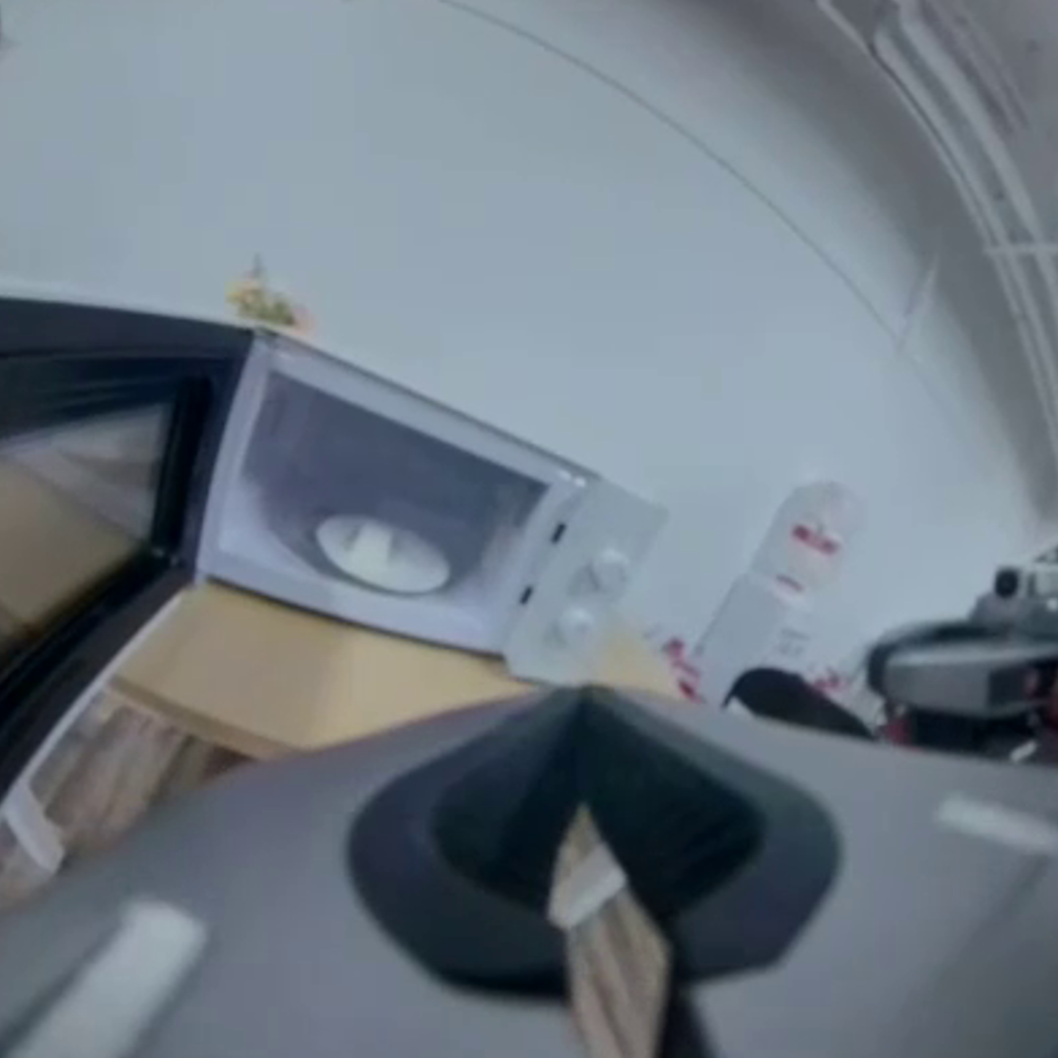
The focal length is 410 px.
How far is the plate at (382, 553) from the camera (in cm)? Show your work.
Physical size: about 14.9 cm
Opposite edges: (314, 533), (448, 578)
Size in pixels = sqrt((448 - 314)^2 + (578 - 533)^2) = 141 px
Distance from the camera = focal length * physical size / size in pixels = 410 * 14.9 / 141 = 43.3 cm
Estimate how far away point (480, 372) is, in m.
1.14
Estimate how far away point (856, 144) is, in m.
1.41
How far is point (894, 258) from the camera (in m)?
1.60
